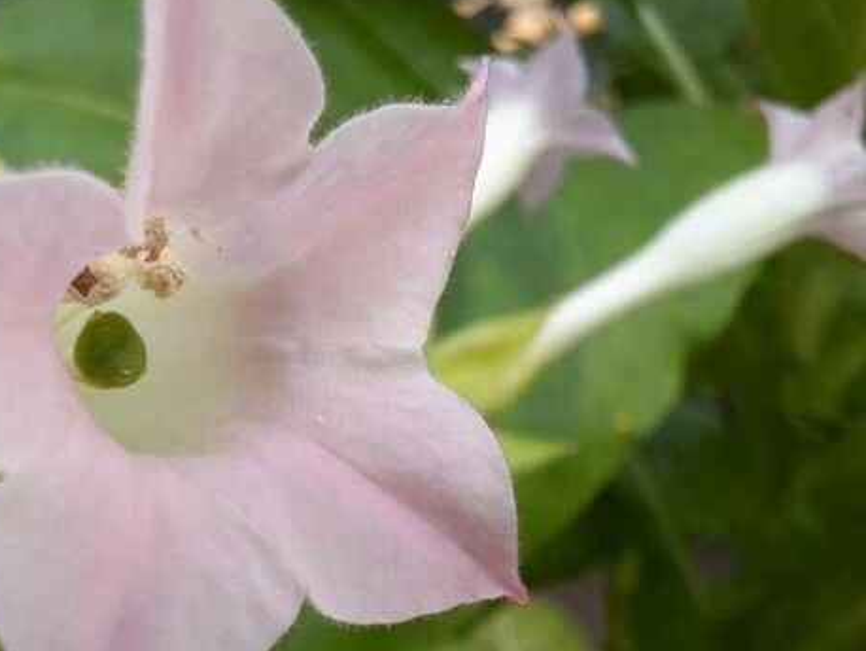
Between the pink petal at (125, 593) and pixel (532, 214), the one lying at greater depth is pixel (532, 214).
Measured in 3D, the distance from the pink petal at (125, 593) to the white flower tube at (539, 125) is 0.087 meters.
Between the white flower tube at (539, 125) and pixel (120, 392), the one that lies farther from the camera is the white flower tube at (539, 125).
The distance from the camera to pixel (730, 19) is 0.278 meters.
